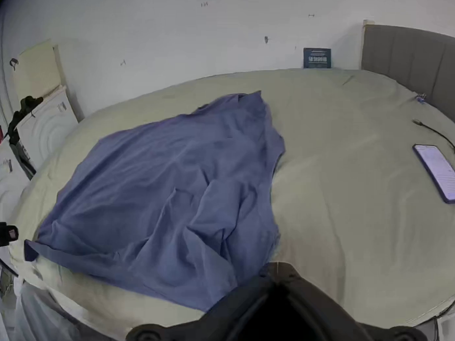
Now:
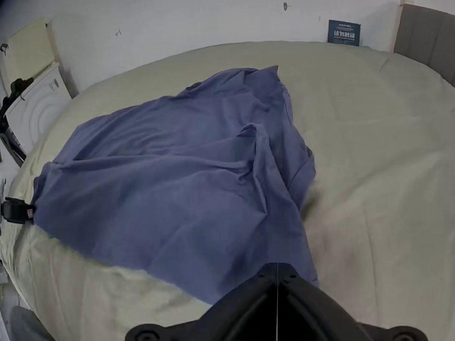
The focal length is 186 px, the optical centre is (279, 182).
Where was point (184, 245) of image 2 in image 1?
[209, 186]
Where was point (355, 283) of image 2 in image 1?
[313, 200]
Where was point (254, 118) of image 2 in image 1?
[246, 126]
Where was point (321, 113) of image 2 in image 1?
[292, 118]
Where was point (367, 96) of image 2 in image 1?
[327, 105]
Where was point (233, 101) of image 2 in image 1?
[233, 115]
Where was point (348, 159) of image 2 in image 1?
[308, 141]
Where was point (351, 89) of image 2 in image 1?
[315, 102]
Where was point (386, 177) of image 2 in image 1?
[334, 148]
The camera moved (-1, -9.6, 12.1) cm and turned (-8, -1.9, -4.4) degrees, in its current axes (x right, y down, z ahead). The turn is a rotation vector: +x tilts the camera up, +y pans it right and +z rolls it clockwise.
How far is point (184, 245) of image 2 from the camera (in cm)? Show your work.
Match in image 1: (209, 186)
Lens distortion: too large to triangulate
Depth ~ 14.7 cm
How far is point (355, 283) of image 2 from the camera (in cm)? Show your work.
Match in image 1: (313, 200)
Lens distortion: too large to triangulate
Depth ~ 14.1 cm
